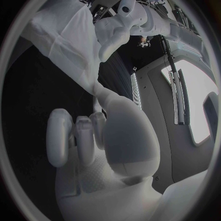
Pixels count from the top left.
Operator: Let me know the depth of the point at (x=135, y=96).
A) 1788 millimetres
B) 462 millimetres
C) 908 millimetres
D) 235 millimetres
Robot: A
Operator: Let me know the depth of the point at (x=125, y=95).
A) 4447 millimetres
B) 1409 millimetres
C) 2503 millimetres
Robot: B
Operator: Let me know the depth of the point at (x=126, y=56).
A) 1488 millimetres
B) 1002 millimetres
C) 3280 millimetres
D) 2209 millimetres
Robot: D
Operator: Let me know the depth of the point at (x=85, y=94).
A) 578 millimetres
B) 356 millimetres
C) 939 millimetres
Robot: A
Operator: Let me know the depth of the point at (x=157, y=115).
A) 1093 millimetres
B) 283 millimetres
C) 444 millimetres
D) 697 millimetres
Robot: A
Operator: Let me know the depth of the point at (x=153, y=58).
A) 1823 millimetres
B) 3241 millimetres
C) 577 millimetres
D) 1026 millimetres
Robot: A
